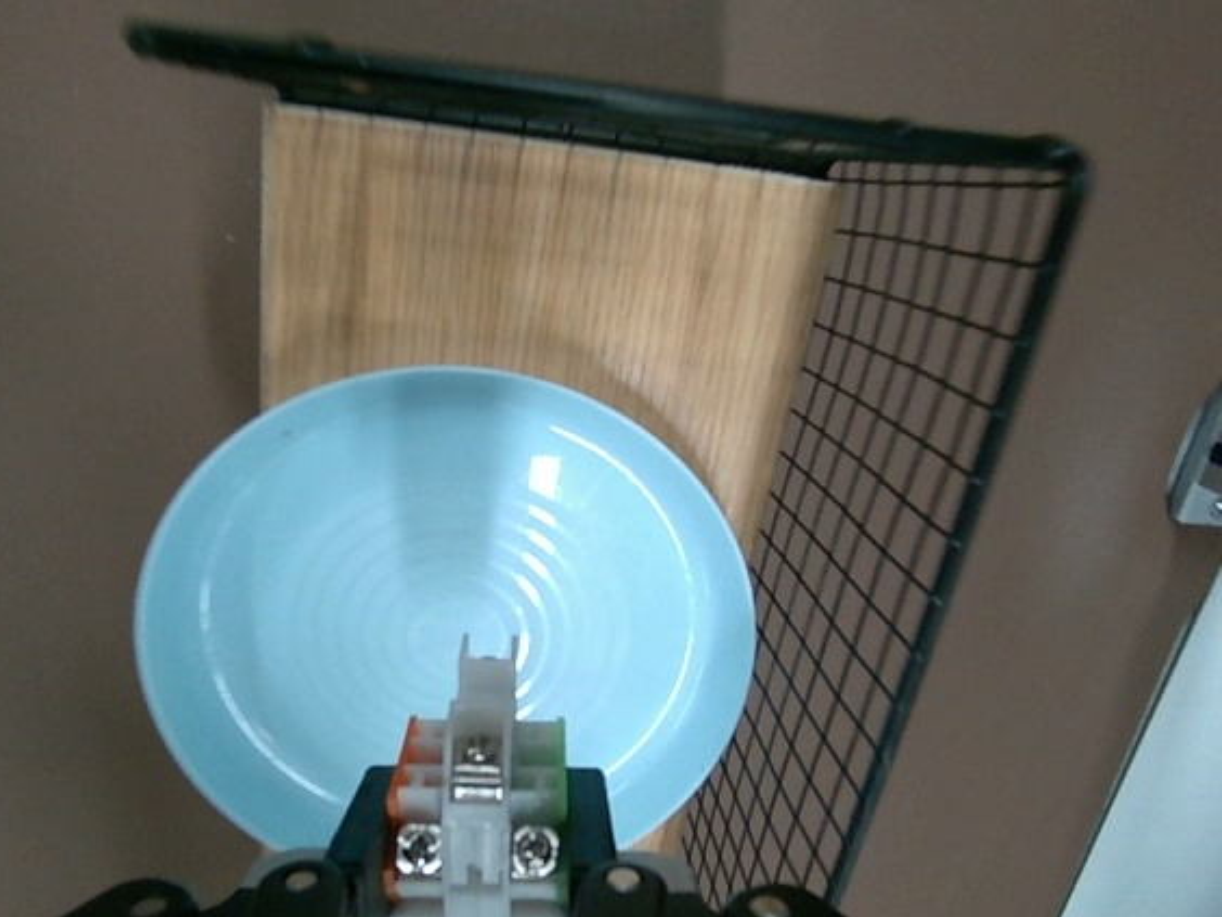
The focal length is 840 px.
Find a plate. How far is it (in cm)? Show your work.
Location: (401, 510)
Edges: (137, 608), (752, 604)
Size in pixels = √((752 - 137)² + (608 - 604)²) = 615 px
True size ≈ 18.0 cm
Distance = focal length × true size / size in pixels = 840 × 18.0 / 615 = 24.6 cm
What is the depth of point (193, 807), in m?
0.49
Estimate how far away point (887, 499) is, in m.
0.43
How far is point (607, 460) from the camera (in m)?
0.24
